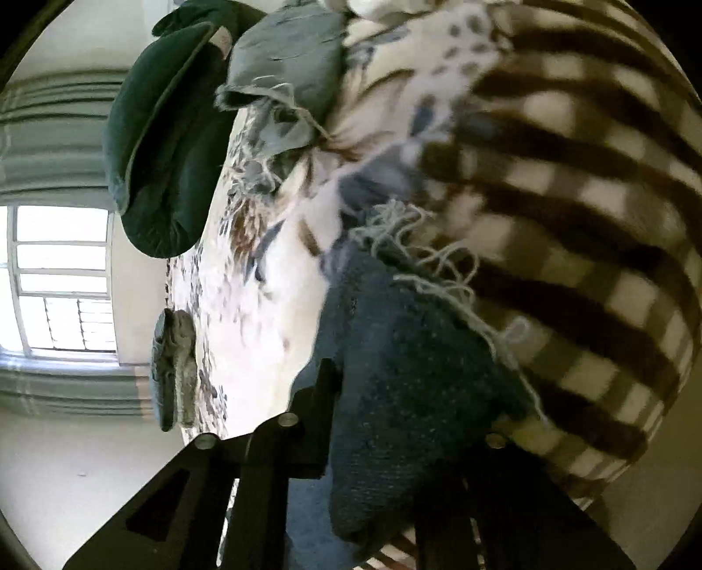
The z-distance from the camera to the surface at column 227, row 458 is 6.6 centimeters.
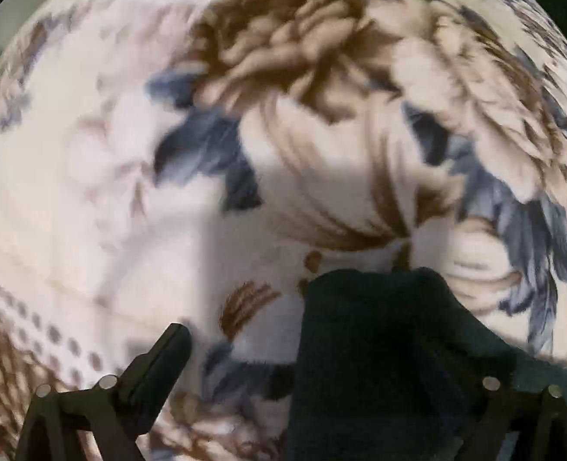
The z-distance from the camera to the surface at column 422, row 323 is 9.3 centimeters.
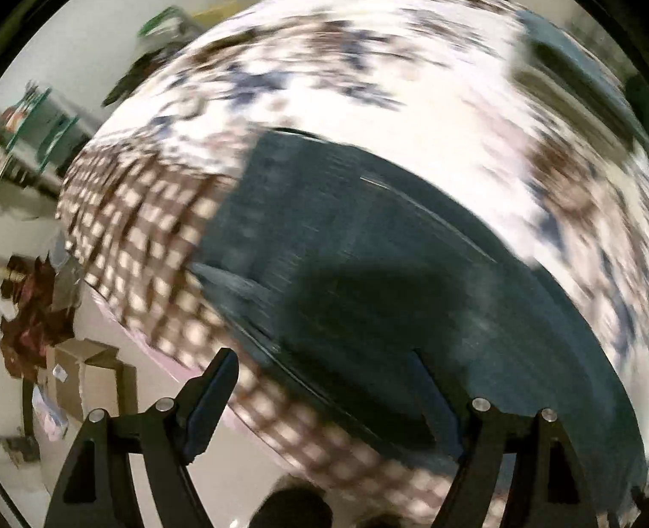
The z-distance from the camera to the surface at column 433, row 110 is 24.7 centimeters.
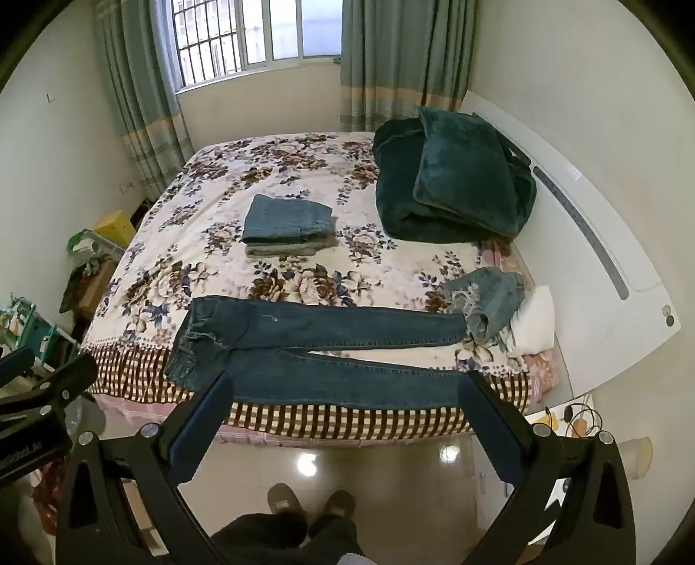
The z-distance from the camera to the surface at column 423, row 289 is 86.5 centimeters.
